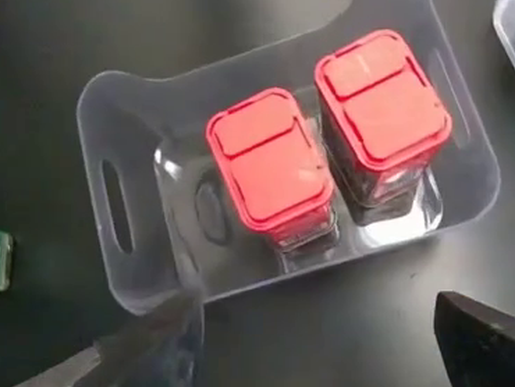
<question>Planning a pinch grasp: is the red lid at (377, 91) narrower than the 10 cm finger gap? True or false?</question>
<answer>true</answer>
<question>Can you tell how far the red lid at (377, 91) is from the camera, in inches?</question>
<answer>approx. 8.9 in</answer>
